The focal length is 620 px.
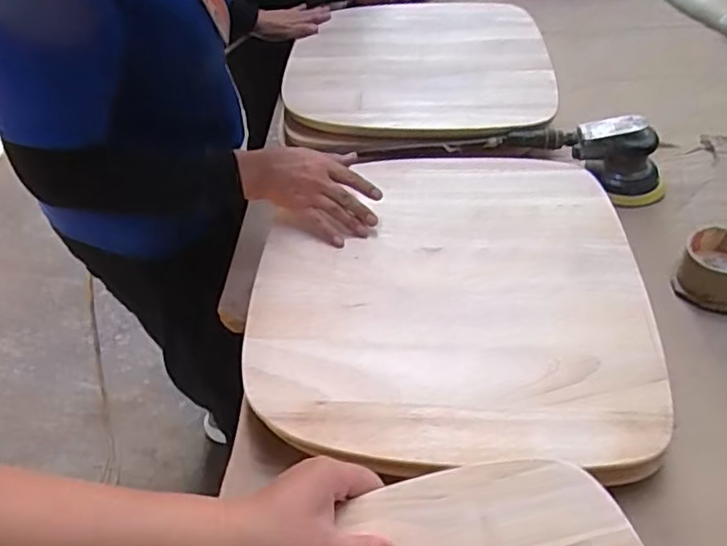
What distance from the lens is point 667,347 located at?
0.665 m

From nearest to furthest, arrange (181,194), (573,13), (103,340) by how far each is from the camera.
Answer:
(181,194), (573,13), (103,340)

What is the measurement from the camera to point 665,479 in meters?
0.566

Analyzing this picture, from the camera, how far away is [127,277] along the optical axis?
3.052 ft

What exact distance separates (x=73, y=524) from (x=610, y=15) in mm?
1280

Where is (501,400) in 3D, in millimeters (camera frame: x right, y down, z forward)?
(126, 116, 571)

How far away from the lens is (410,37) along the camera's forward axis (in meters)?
1.055

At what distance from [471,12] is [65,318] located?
137.0 cm

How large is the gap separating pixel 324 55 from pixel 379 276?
1.623 ft

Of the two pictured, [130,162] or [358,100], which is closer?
[130,162]

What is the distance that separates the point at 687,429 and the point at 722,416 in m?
0.044

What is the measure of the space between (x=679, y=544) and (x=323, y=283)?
1.356ft

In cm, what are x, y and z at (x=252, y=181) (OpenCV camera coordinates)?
(-12.9, -10.7, 72.7)

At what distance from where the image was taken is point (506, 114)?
85.9cm

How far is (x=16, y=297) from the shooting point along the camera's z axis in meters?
1.918

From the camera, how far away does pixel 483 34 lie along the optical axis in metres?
1.022

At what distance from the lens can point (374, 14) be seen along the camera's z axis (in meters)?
1.112

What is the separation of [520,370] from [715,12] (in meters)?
0.999

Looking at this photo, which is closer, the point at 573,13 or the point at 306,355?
the point at 306,355

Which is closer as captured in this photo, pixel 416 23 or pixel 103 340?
pixel 416 23

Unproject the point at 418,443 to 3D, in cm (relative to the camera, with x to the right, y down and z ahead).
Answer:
(4.8, 14.9, 55.0)

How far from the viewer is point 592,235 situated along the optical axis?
71.1 cm

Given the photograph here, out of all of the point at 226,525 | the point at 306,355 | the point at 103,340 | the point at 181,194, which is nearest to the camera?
the point at 226,525
